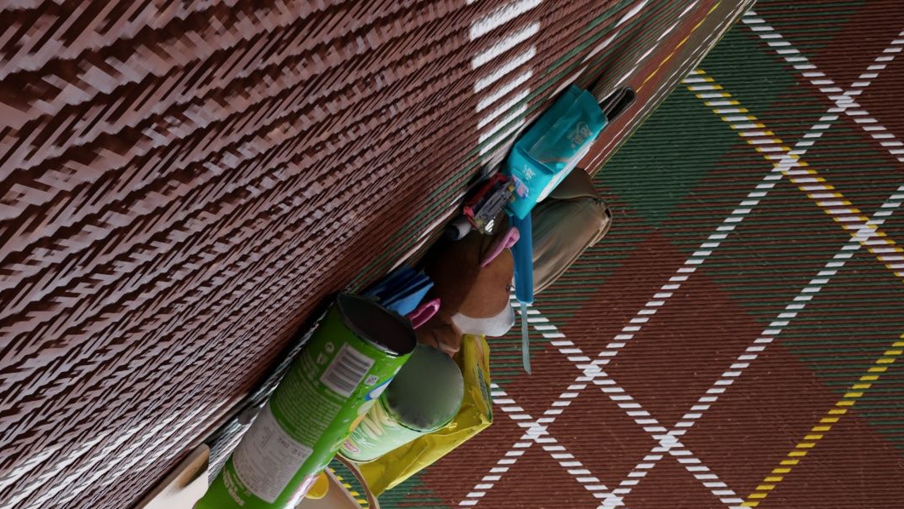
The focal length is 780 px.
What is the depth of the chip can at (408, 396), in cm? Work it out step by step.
Edges: (444, 352), (359, 464)
Actual size parallel to the image plane ≈ 12.5 cm
Size in pixels = √((444 - 359)² + (464 - 352)²) = 141 px
Distance from the camera = focal length · actual size / size in pixels = 780 · 12.5 / 141 = 69.1 cm
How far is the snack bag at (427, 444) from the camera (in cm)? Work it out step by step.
Edges: (489, 347), (372, 491)
Actual size parallel to the image plane ≈ 21.7 cm
Size in pixels = √((489 - 372)² + (491 - 347)²) = 186 px
Distance from the camera = focal length · actual size / size in pixels = 780 · 21.7 / 186 = 91.0 cm
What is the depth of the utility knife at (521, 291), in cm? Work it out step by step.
Edges: (517, 217), (530, 374)
Actual size parallel to the image plane ≈ 16.6 cm
Size in pixels = √((530 - 517)² + (374 - 217)²) = 158 px
Distance from the camera = focal length · actual size / size in pixels = 780 · 16.6 / 158 = 81.9 cm
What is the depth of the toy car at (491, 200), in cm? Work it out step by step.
Edges: (501, 174), (473, 228)
Actual size parallel to the image plane ≈ 5.5 cm
Size in pixels = √((501 - 473)² + (228 - 174)²) = 61 px
Distance from the camera = focal length · actual size / size in pixels = 780 · 5.5 / 61 = 70.3 cm
